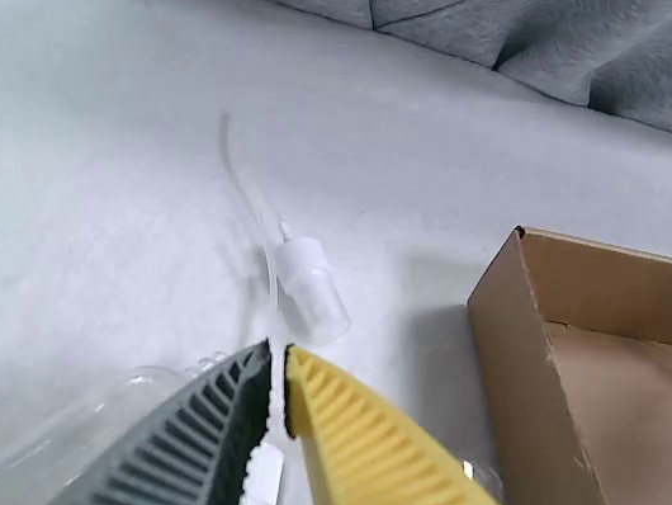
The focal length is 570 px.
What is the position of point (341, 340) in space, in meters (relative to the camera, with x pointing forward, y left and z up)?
(0.248, -0.002, -0.038)

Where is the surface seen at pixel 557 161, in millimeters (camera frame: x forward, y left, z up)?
(392, -150, 61)

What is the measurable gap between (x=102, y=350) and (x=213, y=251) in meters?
0.069

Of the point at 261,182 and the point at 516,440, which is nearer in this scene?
the point at 516,440

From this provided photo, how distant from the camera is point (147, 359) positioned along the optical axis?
0.719ft

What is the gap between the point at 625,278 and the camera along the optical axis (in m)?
0.262

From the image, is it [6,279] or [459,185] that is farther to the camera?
[459,185]

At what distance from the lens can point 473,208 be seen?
335 mm

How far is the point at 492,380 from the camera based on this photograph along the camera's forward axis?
244mm

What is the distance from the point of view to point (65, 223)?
25.6cm

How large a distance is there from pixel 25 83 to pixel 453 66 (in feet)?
0.999

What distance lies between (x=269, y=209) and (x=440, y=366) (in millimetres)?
115

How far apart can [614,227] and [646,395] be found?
0.121 metres

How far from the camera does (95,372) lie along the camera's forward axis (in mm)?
211

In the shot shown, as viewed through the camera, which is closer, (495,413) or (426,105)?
(495,413)

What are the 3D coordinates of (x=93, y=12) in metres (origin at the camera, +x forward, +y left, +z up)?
(0.389, 0.167, 0.166)

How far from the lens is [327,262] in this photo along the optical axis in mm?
279

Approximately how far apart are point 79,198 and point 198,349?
101 millimetres

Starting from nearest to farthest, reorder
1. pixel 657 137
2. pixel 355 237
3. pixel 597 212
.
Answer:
pixel 355 237 → pixel 597 212 → pixel 657 137

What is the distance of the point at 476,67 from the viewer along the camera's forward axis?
460 millimetres

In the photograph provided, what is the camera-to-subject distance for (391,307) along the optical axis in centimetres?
26.8

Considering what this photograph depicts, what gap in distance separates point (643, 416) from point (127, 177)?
26.7 centimetres

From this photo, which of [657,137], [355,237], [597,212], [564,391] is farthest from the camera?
[657,137]
